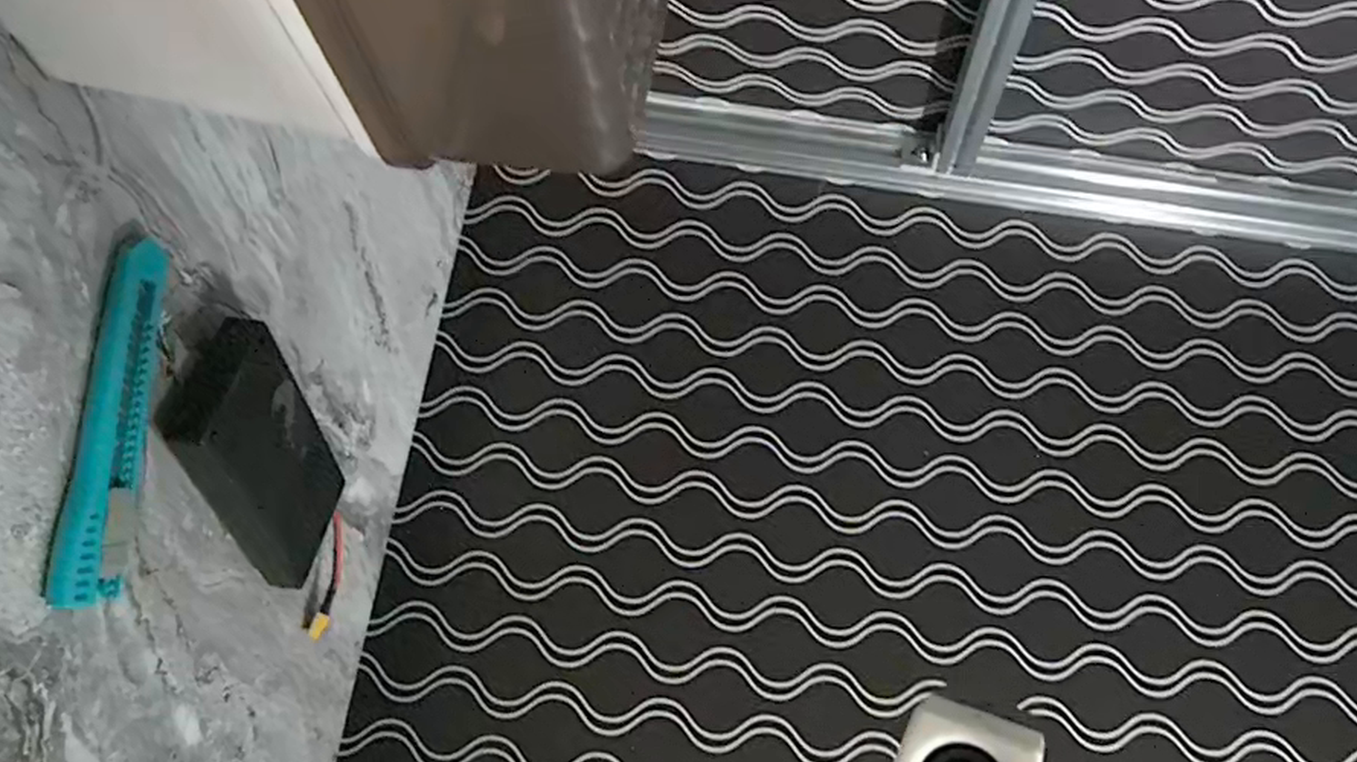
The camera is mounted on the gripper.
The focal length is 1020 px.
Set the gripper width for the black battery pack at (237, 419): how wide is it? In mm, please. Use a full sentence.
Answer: Edge to edge, the black battery pack at (237, 419) spans 71 millimetres.
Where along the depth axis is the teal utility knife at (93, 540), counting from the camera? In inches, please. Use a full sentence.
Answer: The depth of the teal utility knife at (93, 540) is 16.2 inches.
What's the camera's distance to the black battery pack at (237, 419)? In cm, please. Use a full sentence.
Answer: Seen from the camera, the black battery pack at (237, 419) lies at a depth of 48.1 centimetres.
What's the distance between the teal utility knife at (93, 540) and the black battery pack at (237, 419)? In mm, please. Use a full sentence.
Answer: The vector from the teal utility knife at (93, 540) to the black battery pack at (237, 419) has a length of 85 millimetres.
